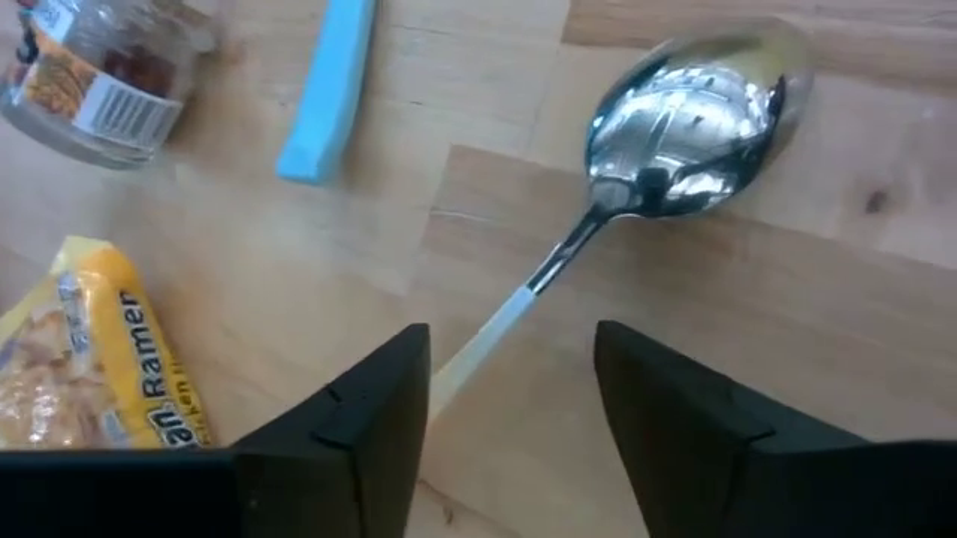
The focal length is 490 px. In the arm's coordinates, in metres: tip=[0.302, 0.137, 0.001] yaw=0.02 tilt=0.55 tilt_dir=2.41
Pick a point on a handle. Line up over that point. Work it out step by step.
Handle: at (501, 323)
Where the gripper would land: (538, 340)
Error right in the picture: about -0.008 m
Error up in the picture: about 0.004 m
Picture right, in the arm's axes = (cos(yaw), sin(yaw)) = (cos(0.02), sin(0.02)) = (1.000, 0.020)
Picture up, in the arm's axes = (-sin(yaw), cos(yaw)) = (-0.020, 1.000)
Move = error right * picture right + error up * picture up = -0.008 * (1.000, 0.020) + 0.004 * (-0.020, 1.000) = (-0.008, 0.004) m
New position = tip + move = (0.302, 0.137) + (-0.008, 0.004) = (0.294, 0.141) m
Distance to move = sqrt((-0.008)^2 + 0.004^2) = 0.009 m
Lined up already (within 0.02 m)? 0.009 < 0.02, so yes
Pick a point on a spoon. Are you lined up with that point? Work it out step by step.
Spoon: at (681, 121)
Where the gripper would land: (538, 340)
Error right in the picture: about 0.033 m
Error up in the picture: about 0.047 m
Picture right, in the arm's axes = (cos(yaw), sin(yaw)) = (cos(0.02), sin(0.02)) = (1.000, 0.020)
Picture up, in the arm's axes = (-sin(yaw), cos(yaw)) = (-0.020, 1.000)
Move = error right * picture right + error up * picture up = 0.033 * (1.000, 0.020) + 0.047 * (-0.020, 1.000) = (0.032, 0.048) m
New position = tip + move = (0.302, 0.137) + (0.032, 0.048) = (0.334, 0.185) m
Distance to move = sqrt(0.032^2 + 0.048^2) = 0.058 m
Lined up (within 0.02 m)? 0.058 >= 0.02, so no
